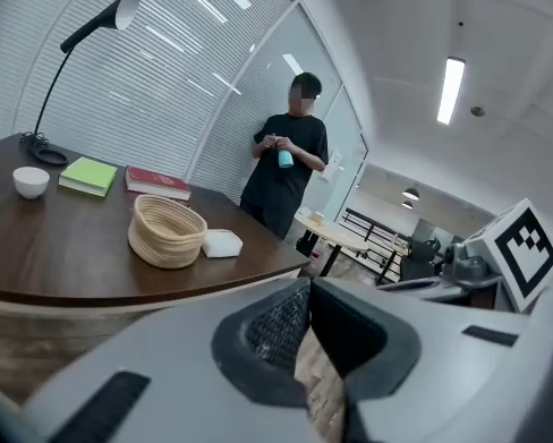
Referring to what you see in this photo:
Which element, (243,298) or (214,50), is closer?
(243,298)

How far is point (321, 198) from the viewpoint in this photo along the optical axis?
2.570 metres

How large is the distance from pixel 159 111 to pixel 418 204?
18.318 ft

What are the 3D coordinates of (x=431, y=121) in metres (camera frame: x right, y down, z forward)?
(2.920, -1.869, 2.088)

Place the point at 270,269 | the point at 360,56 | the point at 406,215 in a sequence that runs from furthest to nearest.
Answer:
the point at 406,215
the point at 360,56
the point at 270,269

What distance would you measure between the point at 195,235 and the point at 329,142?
6.828 ft

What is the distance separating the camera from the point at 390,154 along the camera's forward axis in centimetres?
291.7

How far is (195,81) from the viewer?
770 millimetres

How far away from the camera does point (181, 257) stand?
0.349 metres

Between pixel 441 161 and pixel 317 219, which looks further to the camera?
pixel 441 161

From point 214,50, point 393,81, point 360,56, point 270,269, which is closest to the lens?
point 270,269

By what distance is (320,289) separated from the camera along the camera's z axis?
98mm

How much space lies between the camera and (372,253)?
3.462 meters

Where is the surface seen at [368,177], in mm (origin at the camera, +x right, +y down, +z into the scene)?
(2746, -1294, 4498)

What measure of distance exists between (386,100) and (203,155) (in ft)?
11.548

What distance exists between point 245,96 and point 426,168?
3.531 meters

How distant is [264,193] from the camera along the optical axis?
1163 millimetres

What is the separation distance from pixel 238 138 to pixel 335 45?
1.491 metres

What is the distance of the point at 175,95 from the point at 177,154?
343mm

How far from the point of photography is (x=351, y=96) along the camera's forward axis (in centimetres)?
174.6

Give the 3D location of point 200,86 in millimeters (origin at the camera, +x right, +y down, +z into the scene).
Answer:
(-487, -761, 805)

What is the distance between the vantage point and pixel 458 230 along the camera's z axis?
122.01 inches

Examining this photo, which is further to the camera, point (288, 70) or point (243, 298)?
point (288, 70)
